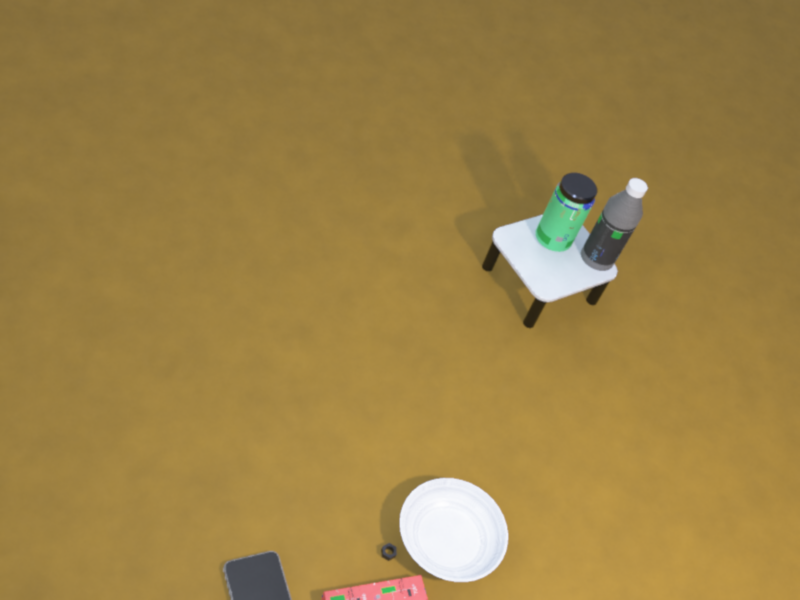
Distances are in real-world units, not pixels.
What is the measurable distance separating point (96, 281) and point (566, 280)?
75.1 cm

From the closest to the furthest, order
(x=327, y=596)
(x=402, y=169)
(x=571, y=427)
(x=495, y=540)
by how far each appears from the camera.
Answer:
(x=327, y=596) < (x=495, y=540) < (x=571, y=427) < (x=402, y=169)

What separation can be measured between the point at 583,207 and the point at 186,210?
657 millimetres

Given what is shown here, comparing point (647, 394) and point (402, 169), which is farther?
point (402, 169)

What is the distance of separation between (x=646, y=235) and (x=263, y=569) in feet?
3.241

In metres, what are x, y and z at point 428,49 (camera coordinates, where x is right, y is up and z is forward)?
(0.060, 0.530, 2.075)

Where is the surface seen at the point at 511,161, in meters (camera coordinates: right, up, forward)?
(0.217, 0.269, 1.907)

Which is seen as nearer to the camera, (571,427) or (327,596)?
(327,596)

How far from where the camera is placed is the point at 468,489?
139.9 cm

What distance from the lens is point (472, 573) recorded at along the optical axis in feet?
4.360

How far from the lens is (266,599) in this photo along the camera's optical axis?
4.121ft

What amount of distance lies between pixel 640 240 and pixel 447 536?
75.5cm

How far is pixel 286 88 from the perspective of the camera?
1897mm

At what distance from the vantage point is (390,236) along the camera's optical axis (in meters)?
1.712

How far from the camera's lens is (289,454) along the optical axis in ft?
4.602

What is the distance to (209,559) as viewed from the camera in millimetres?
1281

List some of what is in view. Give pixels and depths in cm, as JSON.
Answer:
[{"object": "bowl", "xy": [453, 530], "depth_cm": 138.0}, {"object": "bottle", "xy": [614, 227], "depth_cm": 157.3}]

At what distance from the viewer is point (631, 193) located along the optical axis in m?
1.535
